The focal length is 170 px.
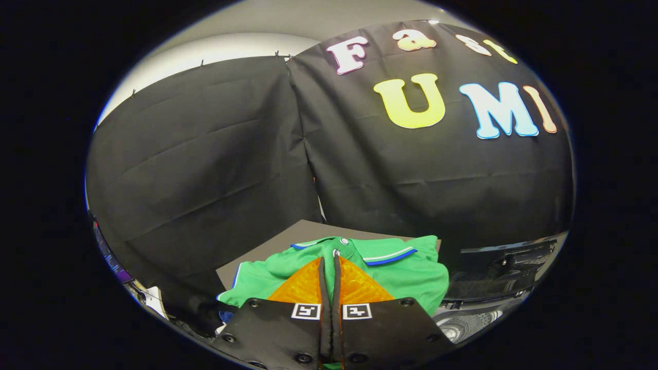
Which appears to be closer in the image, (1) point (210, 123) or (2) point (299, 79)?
(1) point (210, 123)

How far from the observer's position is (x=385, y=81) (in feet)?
2.116

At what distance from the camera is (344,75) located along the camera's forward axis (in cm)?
72.7

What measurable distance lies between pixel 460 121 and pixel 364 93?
19.72 inches

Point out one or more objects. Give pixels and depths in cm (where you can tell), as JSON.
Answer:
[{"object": "dark grey board", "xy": [288, 238], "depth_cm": 40.1}, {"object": "green polo shirt", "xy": [405, 277]}, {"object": "metal drum", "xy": [465, 324]}]

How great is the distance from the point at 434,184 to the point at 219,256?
1.118m

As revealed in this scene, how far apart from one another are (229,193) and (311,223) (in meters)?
0.494

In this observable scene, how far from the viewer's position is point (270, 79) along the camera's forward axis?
2.491 ft

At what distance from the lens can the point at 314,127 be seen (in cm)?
88.8

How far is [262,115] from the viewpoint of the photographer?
766 millimetres

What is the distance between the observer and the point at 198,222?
1.892 feet

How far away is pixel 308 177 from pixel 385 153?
17.77 inches

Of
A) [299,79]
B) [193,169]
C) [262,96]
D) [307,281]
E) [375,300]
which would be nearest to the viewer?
[375,300]

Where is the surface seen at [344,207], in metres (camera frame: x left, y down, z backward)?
(-0.062, 0.103, -0.985)

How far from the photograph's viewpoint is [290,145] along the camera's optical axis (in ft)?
2.882

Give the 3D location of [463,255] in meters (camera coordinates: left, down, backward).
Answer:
(-0.211, 0.118, -0.195)

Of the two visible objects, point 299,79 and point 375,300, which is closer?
point 375,300

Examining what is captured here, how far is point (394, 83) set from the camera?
62.7 cm
